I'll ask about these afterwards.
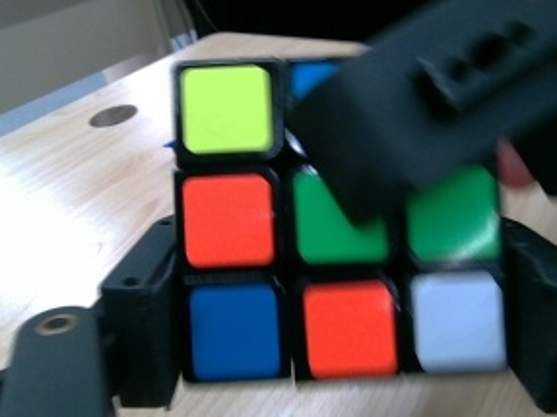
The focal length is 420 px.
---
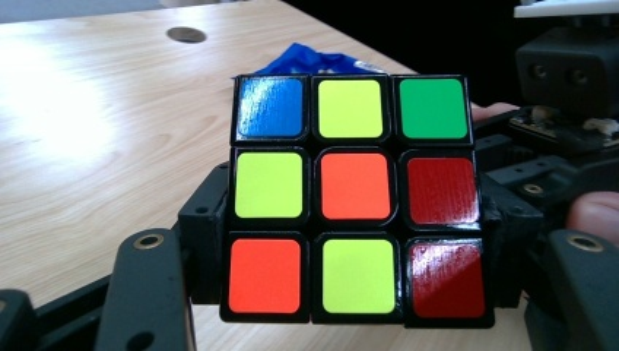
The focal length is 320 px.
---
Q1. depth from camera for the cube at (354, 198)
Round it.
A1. I'd say 0.08 metres.

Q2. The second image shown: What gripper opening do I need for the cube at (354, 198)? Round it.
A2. roughly 0.06 metres

